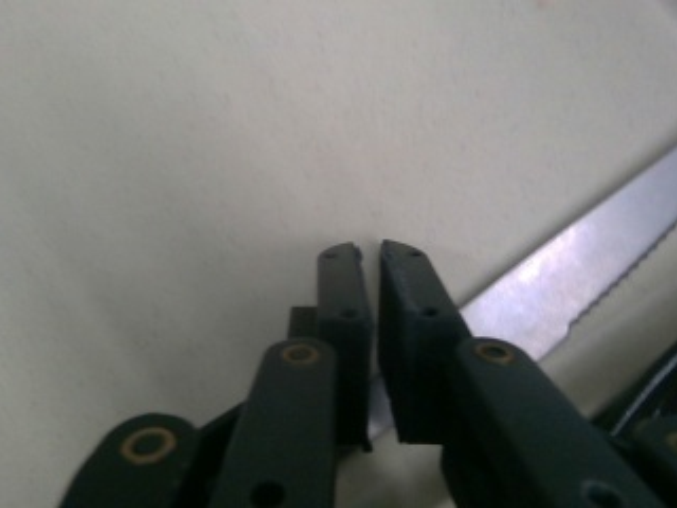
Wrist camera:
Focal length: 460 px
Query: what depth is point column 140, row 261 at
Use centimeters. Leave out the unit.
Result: 11.8
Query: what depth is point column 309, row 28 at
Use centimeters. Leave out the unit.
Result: 11.8
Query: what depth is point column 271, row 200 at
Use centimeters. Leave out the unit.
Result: 11.7
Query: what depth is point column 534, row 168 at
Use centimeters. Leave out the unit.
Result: 11.4
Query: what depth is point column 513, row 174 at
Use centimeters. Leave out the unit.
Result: 11.4
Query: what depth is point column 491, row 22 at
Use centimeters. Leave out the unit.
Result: 11.5
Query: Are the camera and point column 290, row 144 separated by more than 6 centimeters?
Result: yes
